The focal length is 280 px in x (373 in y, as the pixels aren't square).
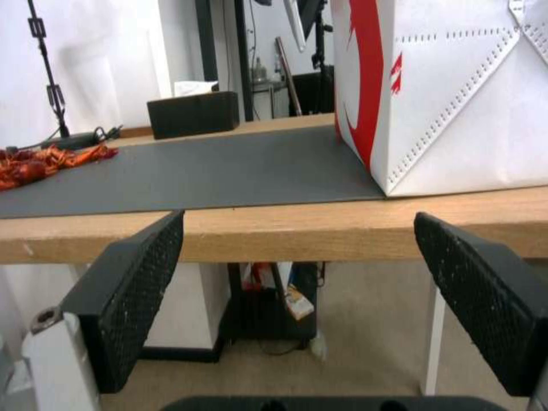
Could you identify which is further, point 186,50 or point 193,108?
point 186,50

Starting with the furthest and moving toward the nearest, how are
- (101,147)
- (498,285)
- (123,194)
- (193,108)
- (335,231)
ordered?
(193,108), (101,147), (123,194), (335,231), (498,285)

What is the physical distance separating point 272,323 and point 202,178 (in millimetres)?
967

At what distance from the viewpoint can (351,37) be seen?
0.950 feet

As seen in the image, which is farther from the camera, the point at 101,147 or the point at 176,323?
the point at 176,323

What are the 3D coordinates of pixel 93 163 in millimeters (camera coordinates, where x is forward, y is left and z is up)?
(560, 369, 70)

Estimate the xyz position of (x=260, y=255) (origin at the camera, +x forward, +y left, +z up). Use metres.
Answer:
(0.225, 0.012, -0.028)

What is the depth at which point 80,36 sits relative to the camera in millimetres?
886

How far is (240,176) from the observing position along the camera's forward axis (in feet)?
1.17

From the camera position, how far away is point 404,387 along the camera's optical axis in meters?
1.01

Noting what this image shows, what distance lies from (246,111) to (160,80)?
0.69 meters

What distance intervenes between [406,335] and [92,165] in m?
1.23

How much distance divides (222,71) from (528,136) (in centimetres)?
106.4

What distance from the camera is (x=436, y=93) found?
0.702 feet

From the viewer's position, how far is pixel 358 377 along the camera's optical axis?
3.467 feet

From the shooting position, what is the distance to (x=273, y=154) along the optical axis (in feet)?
1.46

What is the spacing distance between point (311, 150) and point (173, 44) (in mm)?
714

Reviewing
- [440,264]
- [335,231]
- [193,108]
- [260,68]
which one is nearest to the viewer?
[440,264]

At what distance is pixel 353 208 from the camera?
23.6 centimetres

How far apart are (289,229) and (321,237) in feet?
0.08

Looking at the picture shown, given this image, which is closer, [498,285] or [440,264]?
[498,285]

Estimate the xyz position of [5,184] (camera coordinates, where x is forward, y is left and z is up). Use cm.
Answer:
(44.1, 43.2, 3.1)

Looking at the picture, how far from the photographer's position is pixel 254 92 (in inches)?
71.50
